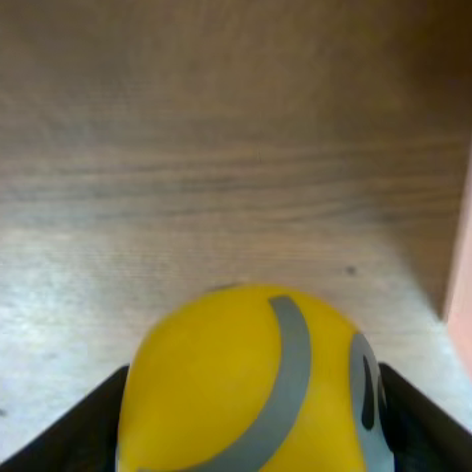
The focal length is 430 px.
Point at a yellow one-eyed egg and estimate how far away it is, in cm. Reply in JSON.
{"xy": [252, 387], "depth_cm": 7.0}
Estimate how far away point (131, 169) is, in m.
0.175
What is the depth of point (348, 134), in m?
0.164
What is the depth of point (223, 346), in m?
0.074
